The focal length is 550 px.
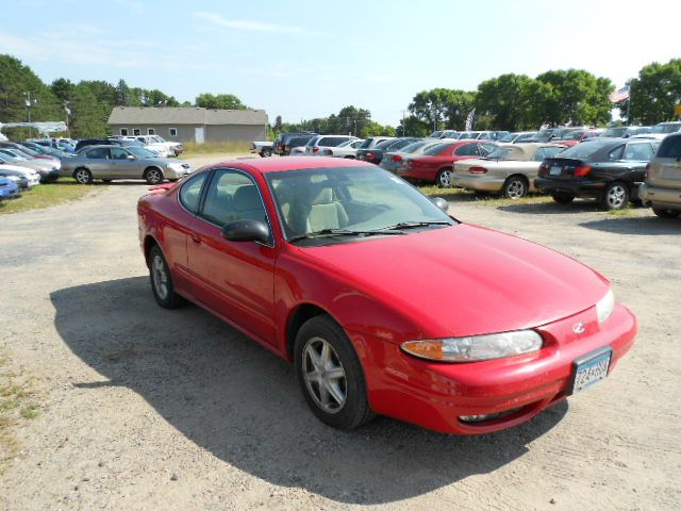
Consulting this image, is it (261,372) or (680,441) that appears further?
(261,372)

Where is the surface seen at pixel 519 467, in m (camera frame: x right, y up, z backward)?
(0.96, -1.13, -2.94)

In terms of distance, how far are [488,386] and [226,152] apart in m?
56.1

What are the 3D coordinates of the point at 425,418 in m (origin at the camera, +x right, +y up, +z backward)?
(0.43, -0.83, -2.79)

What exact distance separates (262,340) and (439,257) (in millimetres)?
1396

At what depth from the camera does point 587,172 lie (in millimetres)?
11539

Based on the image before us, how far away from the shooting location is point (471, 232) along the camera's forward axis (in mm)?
4117

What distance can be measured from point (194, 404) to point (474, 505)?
1932mm

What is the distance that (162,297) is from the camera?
5609 millimetres

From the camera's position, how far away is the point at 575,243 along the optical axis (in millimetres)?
8578

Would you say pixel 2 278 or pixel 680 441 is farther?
pixel 2 278

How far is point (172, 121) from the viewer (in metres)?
73.3

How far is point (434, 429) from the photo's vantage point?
2787 millimetres

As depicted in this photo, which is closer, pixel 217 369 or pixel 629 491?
pixel 629 491

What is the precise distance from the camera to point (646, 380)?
3.92 meters

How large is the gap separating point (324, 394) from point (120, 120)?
77.1 meters

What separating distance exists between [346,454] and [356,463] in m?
0.11

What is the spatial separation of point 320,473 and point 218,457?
0.60m

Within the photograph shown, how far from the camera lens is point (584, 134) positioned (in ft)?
94.6

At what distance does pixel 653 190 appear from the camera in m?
9.73

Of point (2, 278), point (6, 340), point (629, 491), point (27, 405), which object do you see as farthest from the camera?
point (2, 278)

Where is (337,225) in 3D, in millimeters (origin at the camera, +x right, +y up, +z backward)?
(-19, 214, -3889)

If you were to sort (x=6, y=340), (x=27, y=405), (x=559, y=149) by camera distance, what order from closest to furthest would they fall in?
(x=27, y=405), (x=6, y=340), (x=559, y=149)
